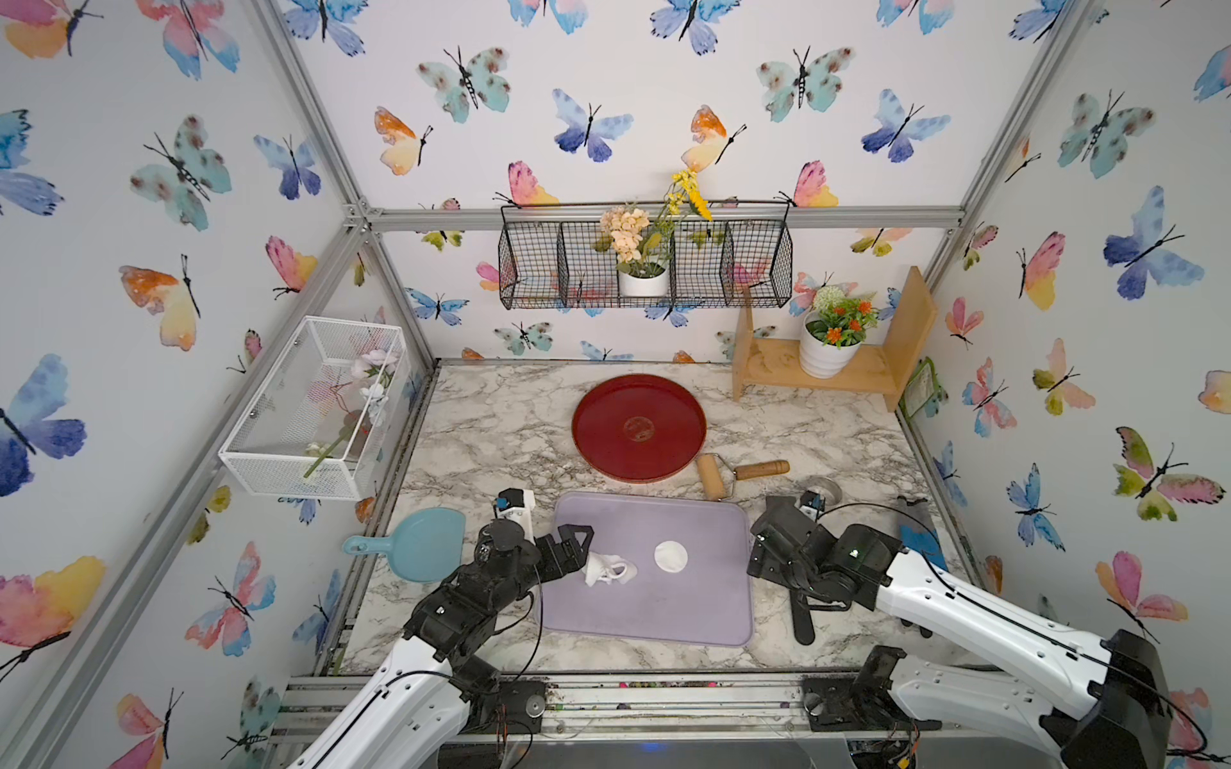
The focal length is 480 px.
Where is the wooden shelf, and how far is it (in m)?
(776, 364), 1.130 m
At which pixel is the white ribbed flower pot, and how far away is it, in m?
(819, 360), 1.059 m
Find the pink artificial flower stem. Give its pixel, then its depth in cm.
(375, 398), 71.7 cm
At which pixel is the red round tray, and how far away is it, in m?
(636, 427), 1.105 m
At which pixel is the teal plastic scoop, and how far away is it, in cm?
(422, 545), 92.1 cm
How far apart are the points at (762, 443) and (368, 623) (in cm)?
83.7
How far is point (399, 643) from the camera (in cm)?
53.8
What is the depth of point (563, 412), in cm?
113.1
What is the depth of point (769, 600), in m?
0.863
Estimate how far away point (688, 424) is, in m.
1.112
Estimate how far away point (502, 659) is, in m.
0.811
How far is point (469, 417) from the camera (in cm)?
112.7
